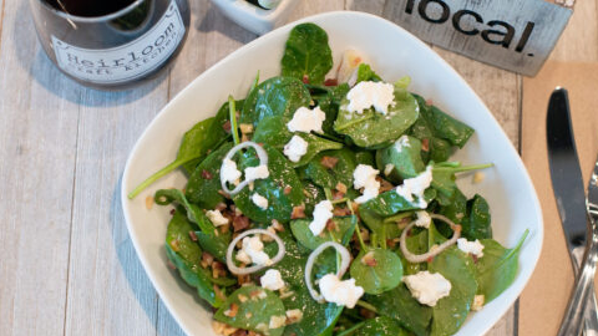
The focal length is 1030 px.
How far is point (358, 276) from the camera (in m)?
0.55
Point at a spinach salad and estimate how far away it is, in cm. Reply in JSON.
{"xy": [332, 222], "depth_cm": 55.3}
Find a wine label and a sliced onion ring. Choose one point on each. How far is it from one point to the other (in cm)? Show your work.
Wine label: pixel (123, 54), depth ≈ 58.1 cm
Sliced onion ring: pixel (435, 247), depth ≈ 56.8 cm
Gap across the image ≈ 20.5 cm
Depth gap = 58.1 - 56.8 = 1.3 cm
Distance = √(gap across the image² + depth gap²) = √(20.5² + 1.3²) = 20.5 cm
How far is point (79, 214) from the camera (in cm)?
62.9
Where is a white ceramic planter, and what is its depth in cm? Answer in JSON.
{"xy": [251, 10], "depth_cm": 61.1}
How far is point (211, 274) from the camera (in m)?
0.56
